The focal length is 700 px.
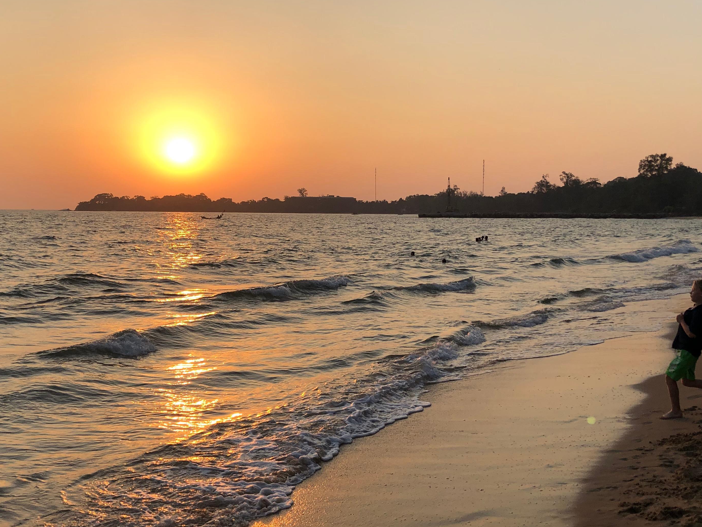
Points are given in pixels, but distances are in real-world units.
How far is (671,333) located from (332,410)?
835cm

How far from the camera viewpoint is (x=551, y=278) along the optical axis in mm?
28765

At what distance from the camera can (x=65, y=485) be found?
250 inches

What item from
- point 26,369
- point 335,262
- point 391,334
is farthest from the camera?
point 335,262

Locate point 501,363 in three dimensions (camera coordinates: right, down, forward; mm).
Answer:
(2592, 1716, 11838)

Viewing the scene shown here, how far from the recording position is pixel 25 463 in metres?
6.96

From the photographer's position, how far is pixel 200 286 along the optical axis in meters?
26.5

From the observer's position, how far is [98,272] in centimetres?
3153

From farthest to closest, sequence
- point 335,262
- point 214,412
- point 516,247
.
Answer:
point 516,247 > point 335,262 > point 214,412

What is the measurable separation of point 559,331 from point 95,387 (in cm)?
953

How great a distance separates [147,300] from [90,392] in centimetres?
1209

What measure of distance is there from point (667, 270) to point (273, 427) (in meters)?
27.1

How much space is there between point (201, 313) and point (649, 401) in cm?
1282

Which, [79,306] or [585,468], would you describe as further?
[79,306]

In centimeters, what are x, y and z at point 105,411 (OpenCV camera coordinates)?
(-315, 191, 912)

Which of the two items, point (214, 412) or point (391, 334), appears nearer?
point (214, 412)

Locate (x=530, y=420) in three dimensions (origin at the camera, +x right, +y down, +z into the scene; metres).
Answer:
(2.08, 1.81, 7.91)

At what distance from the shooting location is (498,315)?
18.0 m

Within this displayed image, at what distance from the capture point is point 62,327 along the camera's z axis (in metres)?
16.4

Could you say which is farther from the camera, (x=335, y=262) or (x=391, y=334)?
(x=335, y=262)

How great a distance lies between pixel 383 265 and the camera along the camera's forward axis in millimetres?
37226

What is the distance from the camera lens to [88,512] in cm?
577

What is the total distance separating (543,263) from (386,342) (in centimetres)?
2498
